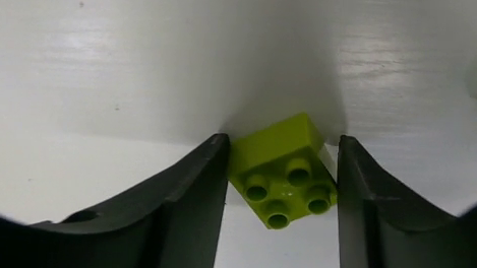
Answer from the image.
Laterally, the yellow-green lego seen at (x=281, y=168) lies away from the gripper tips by 3 millimeters right.
